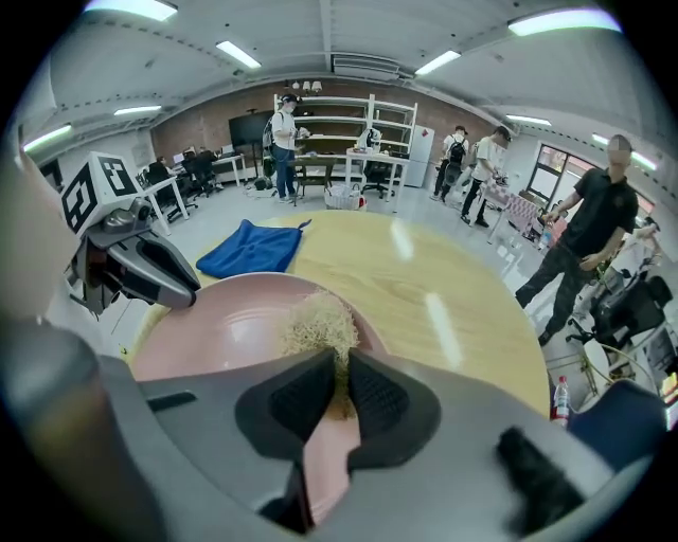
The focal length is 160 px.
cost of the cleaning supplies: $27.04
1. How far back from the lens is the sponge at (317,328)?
0.11 metres
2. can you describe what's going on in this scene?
a gripper is holding a pale, fibrous scrubber-like thing over a dish on a round table, with a second gripper off to the left. behind it is a bright room with desks, office chairs, white shelves and several people standing around.
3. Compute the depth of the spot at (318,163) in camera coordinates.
1.91 metres
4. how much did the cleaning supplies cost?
the cleaning supplies cost $27.04.
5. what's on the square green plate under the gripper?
the plate is actually round and pink, and there's a pale, fibrous scrubber-like thing on it.
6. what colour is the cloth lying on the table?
blue
